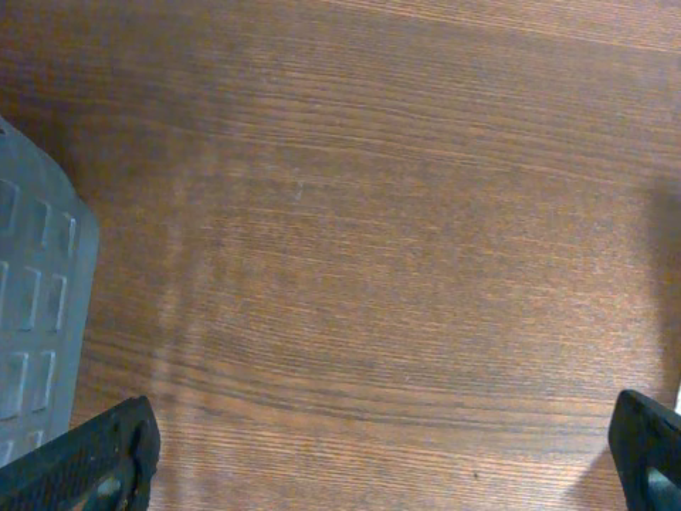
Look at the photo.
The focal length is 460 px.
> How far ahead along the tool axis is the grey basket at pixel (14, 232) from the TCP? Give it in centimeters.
11.3 centimeters
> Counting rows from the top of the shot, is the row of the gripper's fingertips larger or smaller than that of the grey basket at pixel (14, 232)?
larger
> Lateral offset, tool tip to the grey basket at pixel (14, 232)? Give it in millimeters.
left by 163 millimeters
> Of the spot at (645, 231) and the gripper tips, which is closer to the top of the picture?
the spot at (645, 231)
